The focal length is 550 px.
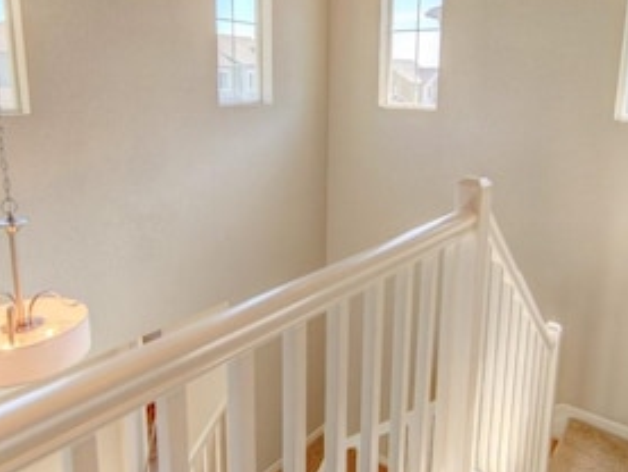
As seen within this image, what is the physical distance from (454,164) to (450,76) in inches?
25.8

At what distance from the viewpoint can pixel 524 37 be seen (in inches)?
141

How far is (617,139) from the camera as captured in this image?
3.33 meters

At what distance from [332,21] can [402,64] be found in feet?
2.49

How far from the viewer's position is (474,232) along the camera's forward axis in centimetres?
157

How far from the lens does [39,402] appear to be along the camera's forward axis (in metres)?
0.62

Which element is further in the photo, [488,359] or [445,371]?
[488,359]

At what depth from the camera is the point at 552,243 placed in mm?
3731

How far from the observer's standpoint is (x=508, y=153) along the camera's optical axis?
3817mm

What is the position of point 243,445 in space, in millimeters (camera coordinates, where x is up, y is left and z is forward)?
(-316, 103, 876)

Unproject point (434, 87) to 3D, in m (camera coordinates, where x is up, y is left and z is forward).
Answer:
(1.16, -0.94, 4.16)

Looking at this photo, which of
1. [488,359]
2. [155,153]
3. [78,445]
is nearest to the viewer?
[78,445]

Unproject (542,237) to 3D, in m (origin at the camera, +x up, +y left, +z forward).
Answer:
(0.01, -1.60, 3.76)

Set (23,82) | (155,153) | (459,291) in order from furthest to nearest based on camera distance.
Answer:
(155,153), (23,82), (459,291)

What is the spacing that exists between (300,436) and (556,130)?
3221 millimetres

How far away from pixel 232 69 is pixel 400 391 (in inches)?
131

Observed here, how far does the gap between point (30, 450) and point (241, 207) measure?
12.4 feet

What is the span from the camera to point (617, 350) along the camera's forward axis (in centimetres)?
361

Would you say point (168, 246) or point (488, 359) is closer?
point (488, 359)

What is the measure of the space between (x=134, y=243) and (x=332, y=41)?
237 cm

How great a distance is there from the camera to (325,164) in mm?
4973

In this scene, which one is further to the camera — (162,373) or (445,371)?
(445,371)

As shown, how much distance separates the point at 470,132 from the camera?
13.1 ft
